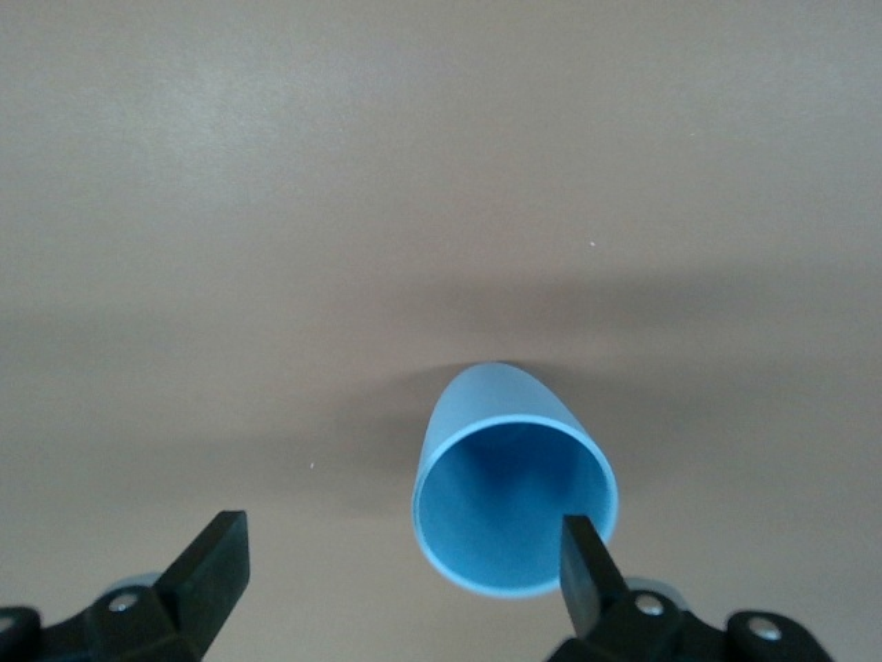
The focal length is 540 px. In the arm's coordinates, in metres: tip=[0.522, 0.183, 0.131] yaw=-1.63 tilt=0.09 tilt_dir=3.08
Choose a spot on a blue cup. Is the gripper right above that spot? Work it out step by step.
Blue cup: at (510, 462)
Going straight down, the gripper lands at: (414, 471)
Gap right in the image ≈ 0.048 m
Gap up in the image ≈ -0.038 m
Image right, in the arm's axes = (cos(yaw), sin(yaw)) = (cos(-1.63), sin(-1.63)) = (-0.059, -0.998)
Image up, in the arm's axes = (-sin(yaw), cos(yaw)) = (0.998, -0.059)
Move = gap right · image right + gap up · image up = 0.048 · (-0.059, -0.998) + (-0.038) · (0.998, -0.059) = (-0.041, -0.046) m
New position = tip + move = (0.522, 0.183) + (-0.041, -0.046) = (0.481, 0.137) m
Distance to move = √((-0.041)² + (-0.046)²) = 0.062 m
Lined up (within 0.02 m)? 0.062 ≥ 0.02, so no
